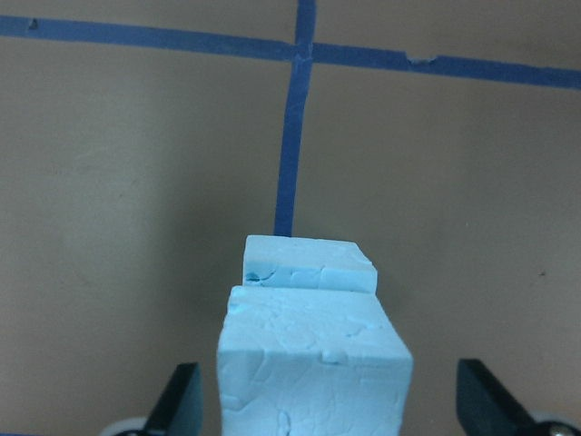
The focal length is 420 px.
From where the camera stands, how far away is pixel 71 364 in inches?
9.75

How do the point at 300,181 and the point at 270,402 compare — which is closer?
the point at 270,402

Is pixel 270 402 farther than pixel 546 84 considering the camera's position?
No

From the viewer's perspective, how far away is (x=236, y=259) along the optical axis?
0.238 meters

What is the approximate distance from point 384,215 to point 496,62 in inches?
3.92

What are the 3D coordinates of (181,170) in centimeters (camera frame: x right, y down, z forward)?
(-6.1, -2.7, 22.9)

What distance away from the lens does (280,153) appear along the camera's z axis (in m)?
0.229

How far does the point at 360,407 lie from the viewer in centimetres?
13.1

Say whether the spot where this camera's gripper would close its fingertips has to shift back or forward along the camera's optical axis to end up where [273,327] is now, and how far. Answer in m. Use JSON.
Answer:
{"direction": "back", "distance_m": 0.018}

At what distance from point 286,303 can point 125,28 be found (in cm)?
16.4

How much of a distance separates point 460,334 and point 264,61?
19.2 centimetres

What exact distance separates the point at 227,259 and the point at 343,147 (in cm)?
9.0

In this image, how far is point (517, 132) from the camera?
229 mm

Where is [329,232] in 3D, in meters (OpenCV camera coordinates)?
(0.021, 0.007, 0.237)

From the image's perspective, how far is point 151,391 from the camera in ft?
0.826

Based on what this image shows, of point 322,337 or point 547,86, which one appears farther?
point 547,86

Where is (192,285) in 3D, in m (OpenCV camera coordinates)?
(-0.058, 0.038, 0.241)

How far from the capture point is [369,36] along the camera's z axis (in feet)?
0.718

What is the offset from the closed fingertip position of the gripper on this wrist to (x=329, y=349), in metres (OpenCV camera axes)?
(-0.001, -0.017, -0.030)

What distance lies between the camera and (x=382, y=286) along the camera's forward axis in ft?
0.799

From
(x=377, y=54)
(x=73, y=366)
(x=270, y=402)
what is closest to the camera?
(x=270, y=402)

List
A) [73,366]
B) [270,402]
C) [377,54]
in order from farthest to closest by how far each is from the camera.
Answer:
1. [73,366]
2. [377,54]
3. [270,402]

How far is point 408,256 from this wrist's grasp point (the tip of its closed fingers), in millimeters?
103

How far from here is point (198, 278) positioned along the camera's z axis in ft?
0.788

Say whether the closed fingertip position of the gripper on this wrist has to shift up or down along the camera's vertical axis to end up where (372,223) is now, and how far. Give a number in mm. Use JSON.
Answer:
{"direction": "up", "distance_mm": 55}

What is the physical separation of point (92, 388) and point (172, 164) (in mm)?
143

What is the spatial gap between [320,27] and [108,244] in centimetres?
16.4
